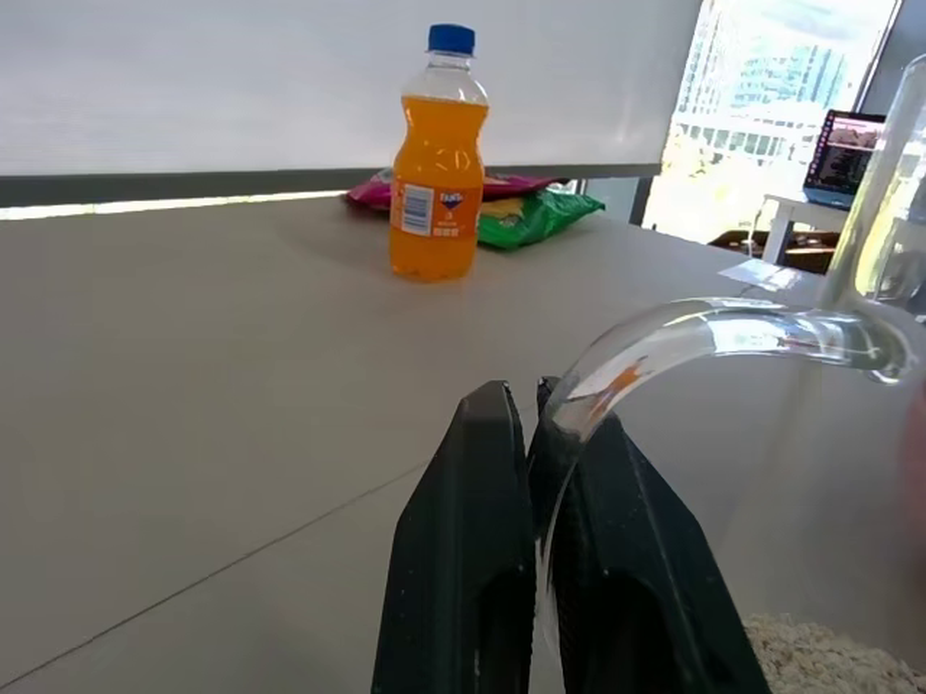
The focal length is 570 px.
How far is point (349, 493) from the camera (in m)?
0.197
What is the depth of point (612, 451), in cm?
7.2
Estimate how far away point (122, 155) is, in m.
0.569
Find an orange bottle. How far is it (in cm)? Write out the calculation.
Location: (439, 172)
Opposite edges: (400, 149), (478, 155)
Size in the image = √((478 − 400)² + (155 − 149)²) = 78 px
True size ≈ 5.2 cm
Depth = focal length × true size / size in the image = 570 × 5.2 / 78 = 38.0 cm
